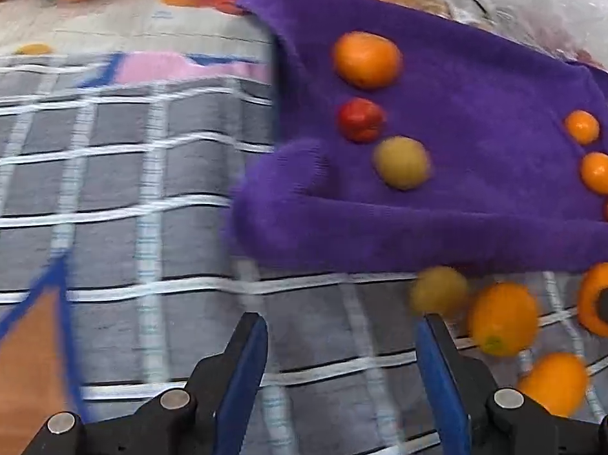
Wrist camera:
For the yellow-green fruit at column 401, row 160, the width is 2.8cm.
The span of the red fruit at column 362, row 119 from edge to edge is 2.5cm.
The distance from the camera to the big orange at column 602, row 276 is 17.3cm.
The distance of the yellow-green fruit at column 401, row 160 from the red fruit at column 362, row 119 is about 3.3cm.
